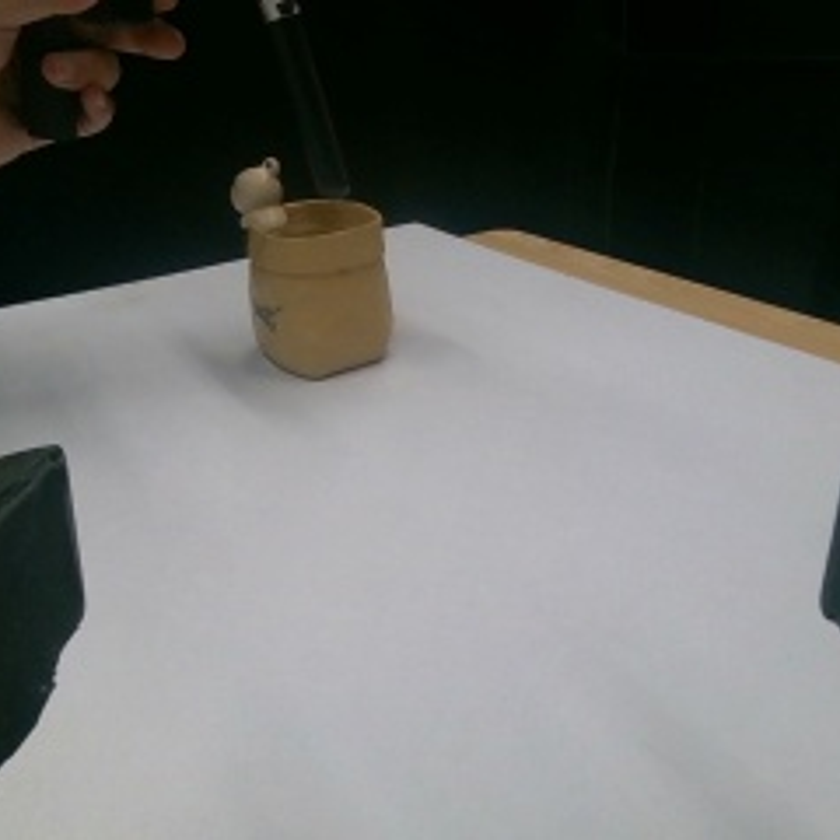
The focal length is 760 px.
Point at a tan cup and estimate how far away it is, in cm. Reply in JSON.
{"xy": [316, 271], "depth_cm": 37.7}
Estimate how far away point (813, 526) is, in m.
0.273
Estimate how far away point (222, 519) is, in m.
0.296
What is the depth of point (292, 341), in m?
0.397
